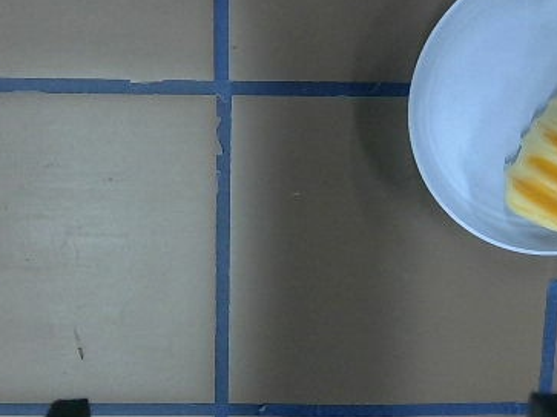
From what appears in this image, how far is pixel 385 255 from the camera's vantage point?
515mm

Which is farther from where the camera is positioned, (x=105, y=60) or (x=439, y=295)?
(x=439, y=295)

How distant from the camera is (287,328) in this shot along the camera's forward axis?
523 mm

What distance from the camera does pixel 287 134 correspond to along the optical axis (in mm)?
488

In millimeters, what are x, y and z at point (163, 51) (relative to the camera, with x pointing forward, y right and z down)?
(469, -77, -106)

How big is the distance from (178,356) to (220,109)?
0.600ft

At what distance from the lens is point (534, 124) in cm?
49.1

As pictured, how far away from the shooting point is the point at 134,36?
46.5cm

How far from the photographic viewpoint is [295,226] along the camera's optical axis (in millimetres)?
505

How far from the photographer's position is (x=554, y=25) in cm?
48.2

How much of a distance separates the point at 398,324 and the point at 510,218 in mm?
110

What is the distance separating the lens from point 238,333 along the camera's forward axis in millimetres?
522

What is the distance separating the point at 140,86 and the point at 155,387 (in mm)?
220

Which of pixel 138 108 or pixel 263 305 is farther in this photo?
pixel 263 305

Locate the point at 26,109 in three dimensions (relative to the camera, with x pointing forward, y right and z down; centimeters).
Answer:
(47.3, -17.1, -6.7)

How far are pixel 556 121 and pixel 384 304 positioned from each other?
173 mm

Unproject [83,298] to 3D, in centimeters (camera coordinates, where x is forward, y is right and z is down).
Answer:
(50.9, -13.9, 6.4)

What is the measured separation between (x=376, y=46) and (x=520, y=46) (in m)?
0.098

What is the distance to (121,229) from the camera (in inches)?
19.59

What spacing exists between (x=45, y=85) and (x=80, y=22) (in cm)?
4.9
